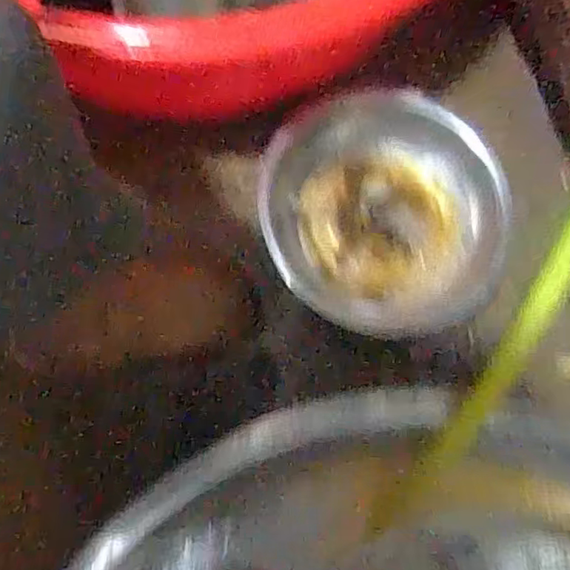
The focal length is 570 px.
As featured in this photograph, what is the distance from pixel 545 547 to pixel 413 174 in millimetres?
385

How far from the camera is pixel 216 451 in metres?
0.410

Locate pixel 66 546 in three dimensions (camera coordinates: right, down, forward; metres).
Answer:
(-0.142, 0.171, 0.372)

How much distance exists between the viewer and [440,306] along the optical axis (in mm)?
595

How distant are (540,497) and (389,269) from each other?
10.30 inches

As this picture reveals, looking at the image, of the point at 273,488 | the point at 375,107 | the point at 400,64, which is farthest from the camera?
the point at 400,64

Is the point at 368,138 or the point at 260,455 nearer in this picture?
the point at 260,455

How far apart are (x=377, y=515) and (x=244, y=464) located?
10.4 cm

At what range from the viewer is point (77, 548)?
375 mm

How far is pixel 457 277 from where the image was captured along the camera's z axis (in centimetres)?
60.6

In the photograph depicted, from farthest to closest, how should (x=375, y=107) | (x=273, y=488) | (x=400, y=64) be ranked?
1. (x=400, y=64)
2. (x=375, y=107)
3. (x=273, y=488)

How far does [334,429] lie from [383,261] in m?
0.253

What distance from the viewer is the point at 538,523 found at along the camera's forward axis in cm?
48.4

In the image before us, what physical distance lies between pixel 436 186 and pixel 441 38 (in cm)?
18.9

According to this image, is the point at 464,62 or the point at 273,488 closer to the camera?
the point at 273,488

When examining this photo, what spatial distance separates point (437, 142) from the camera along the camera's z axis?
62.3cm

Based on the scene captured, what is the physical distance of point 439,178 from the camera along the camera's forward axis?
0.628 meters

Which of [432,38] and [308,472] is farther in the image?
[432,38]

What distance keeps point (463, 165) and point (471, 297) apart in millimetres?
146

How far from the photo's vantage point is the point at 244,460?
1.352 feet

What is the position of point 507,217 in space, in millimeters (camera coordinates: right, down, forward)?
(238, -73, 611)

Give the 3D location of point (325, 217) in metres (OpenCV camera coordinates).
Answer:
(0.045, -0.075, 0.635)

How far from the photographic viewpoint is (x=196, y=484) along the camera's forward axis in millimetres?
406
